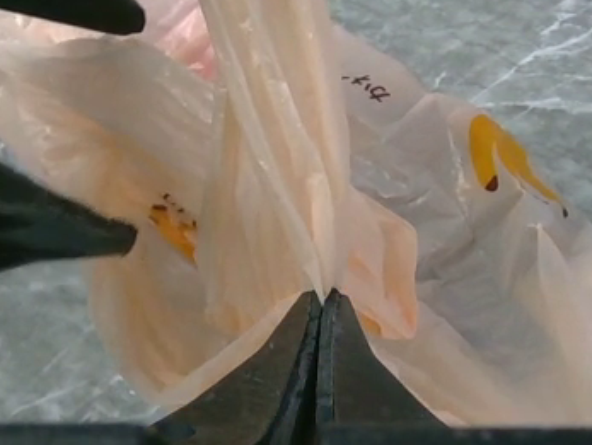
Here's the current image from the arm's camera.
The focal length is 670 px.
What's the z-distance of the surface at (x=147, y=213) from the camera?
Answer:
22.5 cm.
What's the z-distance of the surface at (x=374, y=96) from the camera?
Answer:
30.8 cm.
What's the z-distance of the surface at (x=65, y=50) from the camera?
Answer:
23.9 cm.
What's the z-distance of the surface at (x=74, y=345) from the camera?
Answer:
39.7 cm.
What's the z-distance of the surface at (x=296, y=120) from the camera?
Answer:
14.4 cm.
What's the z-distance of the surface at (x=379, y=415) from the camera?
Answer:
8.0 cm.
